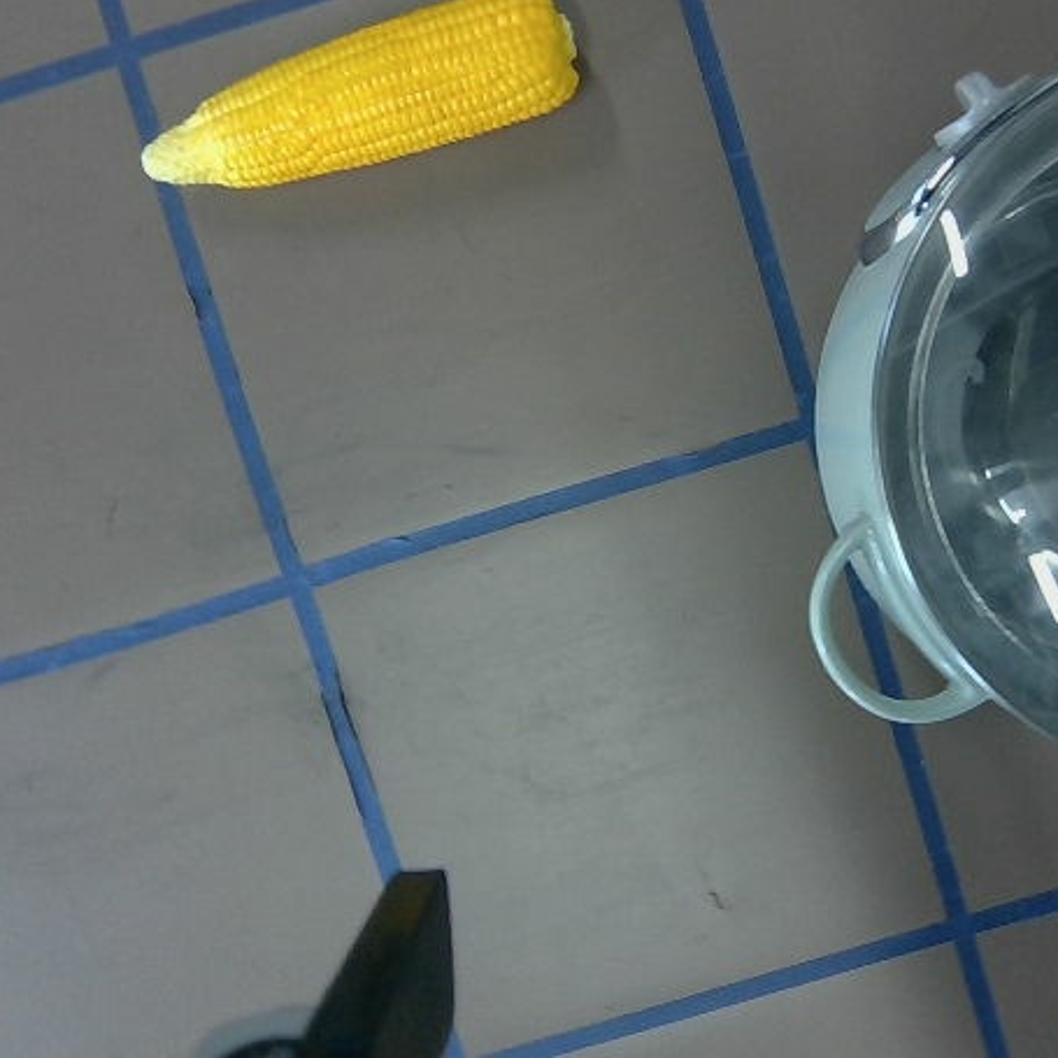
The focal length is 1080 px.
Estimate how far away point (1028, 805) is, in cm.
48.2
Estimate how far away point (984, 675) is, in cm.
34.1
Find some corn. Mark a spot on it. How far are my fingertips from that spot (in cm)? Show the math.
Where the fingertips would meet: at (768, 889), depth ≈ 16.0 cm
Corn: at (475, 63), depth ≈ 41.9 cm
Forward = object depth − fingertip depth = 41.9 − 16.0 = 25.9 cm
Right of the fingertips ≈ -9.5 cm
Down from the fingertips ≈ -22.8 cm
Total distance = √(forward² + right² + down²) = √(25.9² + (-9.5)² + (-22.8)²) = 35.8 cm
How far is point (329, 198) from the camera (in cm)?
46.6
